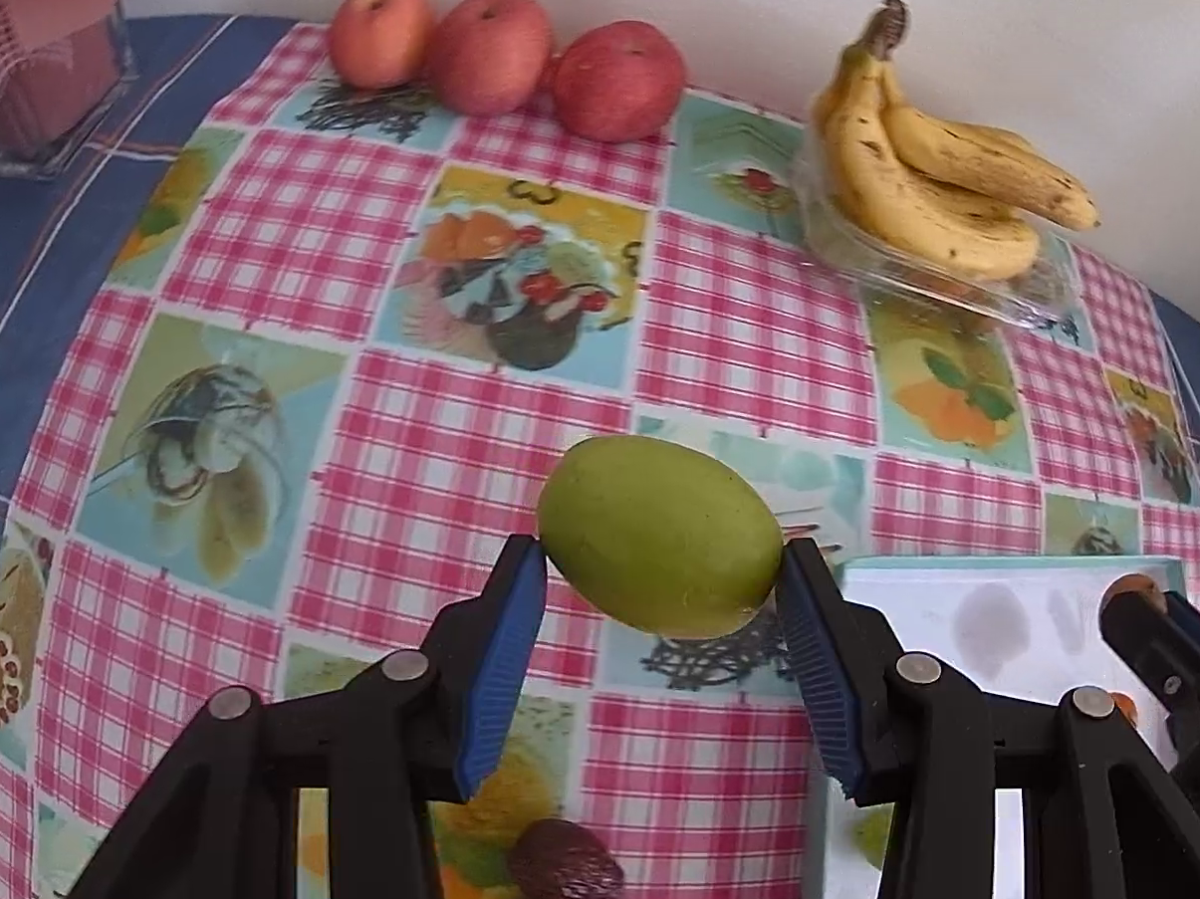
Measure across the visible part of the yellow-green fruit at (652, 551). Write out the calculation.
Physical size ≈ 3.6 cm
Opposite edges: (628, 625), (687, 448)
Apparent size = √((687 − 628)² + (625 − 448)²) = 187 px
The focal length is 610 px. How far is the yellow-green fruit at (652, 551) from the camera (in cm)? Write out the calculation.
Distance from the camera = focal length × physical size ÷ apparent size = 610 × 3.6 ÷ 187 = 11.7 cm
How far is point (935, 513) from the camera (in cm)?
28.7
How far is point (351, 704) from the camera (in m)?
0.063
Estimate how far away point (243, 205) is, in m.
0.262
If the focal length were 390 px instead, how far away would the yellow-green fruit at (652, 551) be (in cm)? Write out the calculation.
Distance from the camera = focal length × physical size ÷ apparent size = 390 × 3.6 ÷ 187 = 7.5 cm
